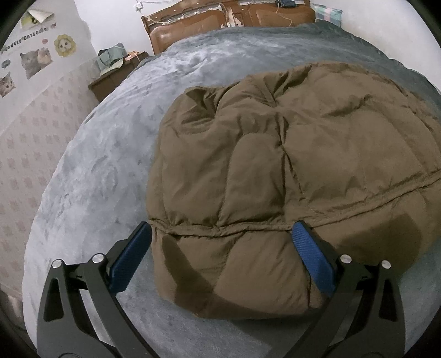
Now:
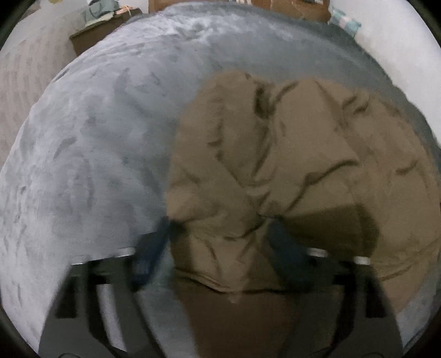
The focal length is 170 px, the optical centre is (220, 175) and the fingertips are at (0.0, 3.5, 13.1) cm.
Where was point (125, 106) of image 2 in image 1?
[140, 131]
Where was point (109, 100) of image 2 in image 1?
[129, 129]
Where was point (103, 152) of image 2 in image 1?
[125, 160]
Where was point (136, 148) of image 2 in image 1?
[146, 154]
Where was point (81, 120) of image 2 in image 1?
[110, 145]
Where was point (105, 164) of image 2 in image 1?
[126, 167]
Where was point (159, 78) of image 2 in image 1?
[163, 109]
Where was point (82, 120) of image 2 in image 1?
[111, 144]
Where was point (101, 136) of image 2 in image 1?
[124, 151]
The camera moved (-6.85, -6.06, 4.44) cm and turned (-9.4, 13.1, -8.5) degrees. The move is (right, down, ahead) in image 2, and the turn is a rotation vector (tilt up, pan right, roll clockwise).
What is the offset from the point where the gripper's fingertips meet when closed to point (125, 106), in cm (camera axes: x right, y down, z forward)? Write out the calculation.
Same point in image 1: (140, 131)
Lens distortion: too large to triangulate
Estimated depth ≈ 18.1 cm
Right of the camera ≈ -12.3 cm
Down from the camera ≈ -8.9 cm
Offset = (right, down, depth) - fingertips = (-12.3, -8.9, 18.1) - (0.0, 3.5, 13.1) = (-12.3, -12.4, 5.0) cm
Would the fingertips close on that exact spot? no
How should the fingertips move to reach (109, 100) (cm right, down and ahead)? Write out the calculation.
Same point in image 1: (129, 129)
Lens distortion: too large to triangulate
Estimated depth ≈ 18.7 cm
Right of the camera ≈ -15.9 cm
Down from the camera ≈ -10.8 cm
Offset = (right, down, depth) - fingertips = (-15.9, -10.8, 18.7) - (0.0, 3.5, 13.1) = (-15.9, -14.3, 5.6) cm
Would the fingertips close on that exact spot? no
